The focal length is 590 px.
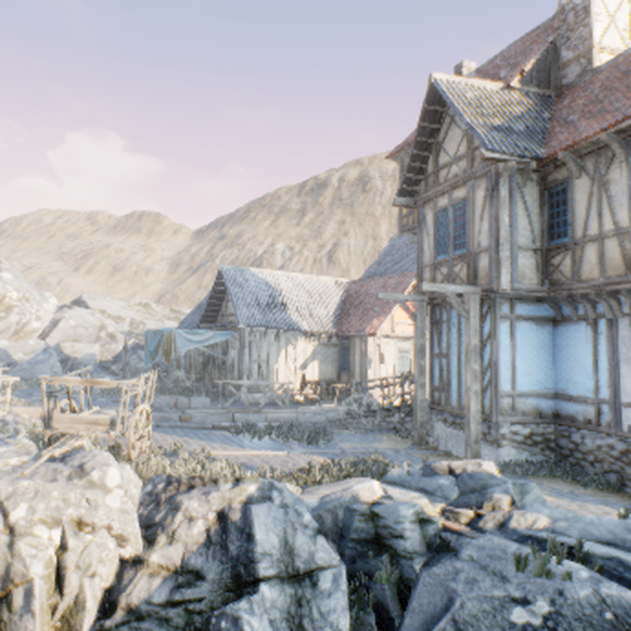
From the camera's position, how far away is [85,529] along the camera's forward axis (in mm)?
8220

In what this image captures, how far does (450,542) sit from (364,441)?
839 cm

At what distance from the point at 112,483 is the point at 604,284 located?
1003cm

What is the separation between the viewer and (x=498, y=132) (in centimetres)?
1420

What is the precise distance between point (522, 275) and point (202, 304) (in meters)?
24.4

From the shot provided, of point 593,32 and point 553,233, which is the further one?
point 593,32

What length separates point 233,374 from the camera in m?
27.8

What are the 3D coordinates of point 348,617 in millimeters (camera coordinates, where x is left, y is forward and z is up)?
(-358, 7889, -3767)

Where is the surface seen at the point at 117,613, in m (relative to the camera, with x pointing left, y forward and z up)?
(2.52, 7.51, -3.70)

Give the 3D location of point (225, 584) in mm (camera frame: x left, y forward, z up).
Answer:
(1203, 7832, -3422)

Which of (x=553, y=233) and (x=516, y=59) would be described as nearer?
(x=553, y=233)

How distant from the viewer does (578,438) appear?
1363cm

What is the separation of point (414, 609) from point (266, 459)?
6482 mm

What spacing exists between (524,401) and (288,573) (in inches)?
328

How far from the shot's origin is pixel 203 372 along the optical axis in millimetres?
29402

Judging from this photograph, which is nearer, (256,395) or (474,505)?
(474,505)

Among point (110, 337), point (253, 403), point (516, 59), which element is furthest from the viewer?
point (110, 337)

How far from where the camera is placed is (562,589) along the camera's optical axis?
665 centimetres

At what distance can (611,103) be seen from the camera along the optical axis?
41.9ft

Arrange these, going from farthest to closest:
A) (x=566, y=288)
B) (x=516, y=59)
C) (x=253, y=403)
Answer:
1. (x=253, y=403)
2. (x=516, y=59)
3. (x=566, y=288)

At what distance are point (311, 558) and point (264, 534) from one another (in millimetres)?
717

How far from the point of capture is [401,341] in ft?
94.7

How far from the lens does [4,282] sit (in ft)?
117
